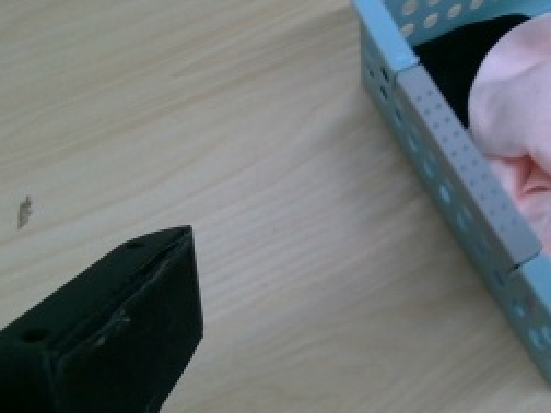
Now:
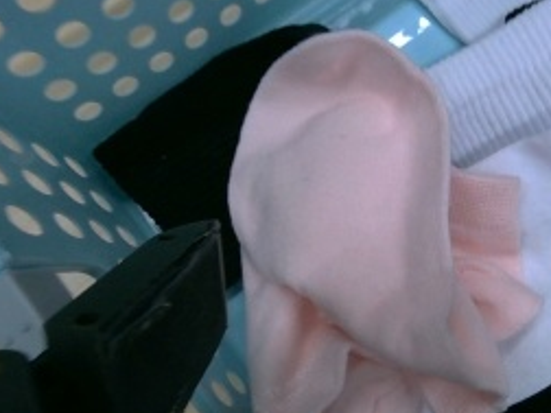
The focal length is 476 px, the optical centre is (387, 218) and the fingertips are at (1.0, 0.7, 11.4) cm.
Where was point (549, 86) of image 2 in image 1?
out of view
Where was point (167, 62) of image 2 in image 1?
[432, 22]
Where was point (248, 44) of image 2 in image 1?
[481, 23]
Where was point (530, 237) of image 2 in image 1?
out of view
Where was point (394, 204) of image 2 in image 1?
out of view
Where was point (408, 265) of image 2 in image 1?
out of view
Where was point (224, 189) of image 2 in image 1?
[465, 101]
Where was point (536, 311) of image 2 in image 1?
out of view
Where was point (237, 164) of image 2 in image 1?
[475, 88]
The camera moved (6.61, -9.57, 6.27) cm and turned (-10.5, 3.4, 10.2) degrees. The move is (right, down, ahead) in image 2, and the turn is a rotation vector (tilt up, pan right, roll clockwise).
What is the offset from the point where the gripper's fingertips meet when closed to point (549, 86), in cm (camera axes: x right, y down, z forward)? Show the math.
Same point in image 1: out of view, so can't triangulate
Estimated depth ~ 17.3 cm
Right of the camera = (x - centre x) * depth / focal length = (549 - 387) * 17.3 / 476 = 5.9 cm
Down from the camera = (y - centre y) * depth / focal length = (86 - 218) * 17.3 / 476 = -4.8 cm
Offset = (right, down, depth) - fingertips = (5.9, -4.8, 17.3) - (1.0, 0.7, 11.4) = (4.9, -5.5, 5.9) cm
If I closed now, would that point be between the fingertips? no
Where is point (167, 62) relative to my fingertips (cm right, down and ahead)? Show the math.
Same point in image 1: (432, 22)
Lens distortion: small
With the camera's turn undone = (432, 22) rotated by (10.5, -3.4, -10.2) degrees = (360, -92)
Shift in x = 360 - 167 = 193 px
Pixels from centre = 360 - 387 = -27 px
Depth = (focal length * move right - pixels from centre * move ahead) / shift = (476 * 6.61 - (-27) * 6.27) / 193 = (3146.36 - (-169.29)) / 193 = 3315.65 / 193 = 17.2 cm
Right of the camera = (x - centre x) * depth / focal length = (167 - 387) * 17.2 / 476 = -7.9 cm
Down from the camera = (y - centre y) * depth / focal length = (62 - 218) * 17.2 / 476 = -5.6 cm
Offset = (right, down, depth) - fingertips = (-7.9, -5.6, 17.2) - (1.0, 0.7, 11.4) = (-8.9, -6.3, 5.8) cm
If I closed now, would that point be between the fingertips? no
